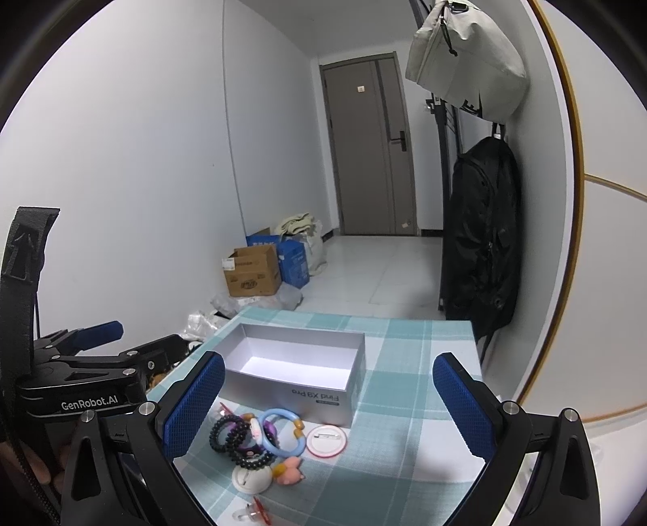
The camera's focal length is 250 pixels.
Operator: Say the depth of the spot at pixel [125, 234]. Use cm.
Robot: 73.2
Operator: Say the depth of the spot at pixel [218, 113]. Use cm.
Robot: 105.8
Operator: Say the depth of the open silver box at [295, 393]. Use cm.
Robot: 22.3
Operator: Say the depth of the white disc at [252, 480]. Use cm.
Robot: 17.0
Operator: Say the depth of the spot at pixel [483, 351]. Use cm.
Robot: 59.9
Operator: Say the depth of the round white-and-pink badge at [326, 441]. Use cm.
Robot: 21.3
